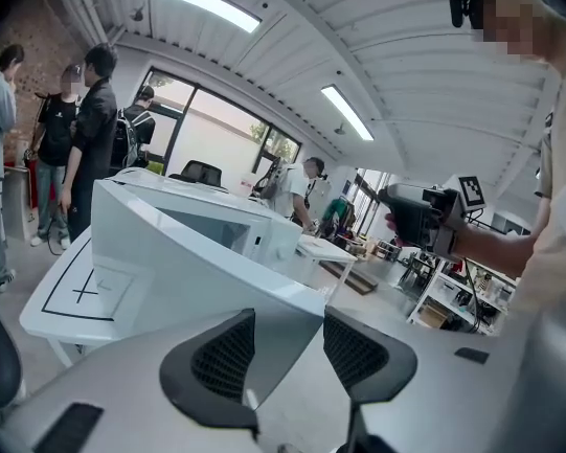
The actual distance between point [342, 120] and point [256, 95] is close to 6 ft.
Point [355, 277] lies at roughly 10 ft from the camera.
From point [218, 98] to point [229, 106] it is 1 ft.
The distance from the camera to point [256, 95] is 8 ft.
